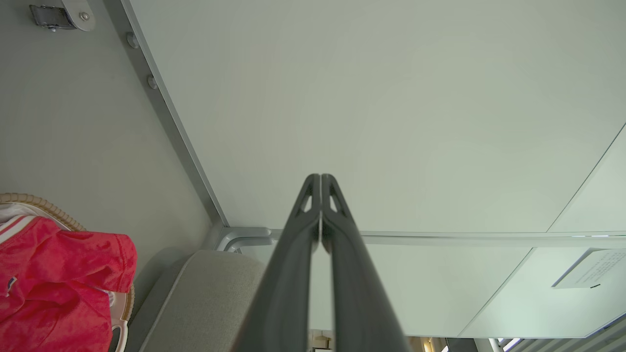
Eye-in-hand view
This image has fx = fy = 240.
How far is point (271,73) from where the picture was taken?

About 55.3 cm.

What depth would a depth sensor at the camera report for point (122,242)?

That's 34.6 cm.

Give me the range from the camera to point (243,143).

68.3 cm from the camera.

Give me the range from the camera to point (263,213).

About 86.8 cm.

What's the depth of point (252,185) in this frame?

Approximately 78.3 cm.

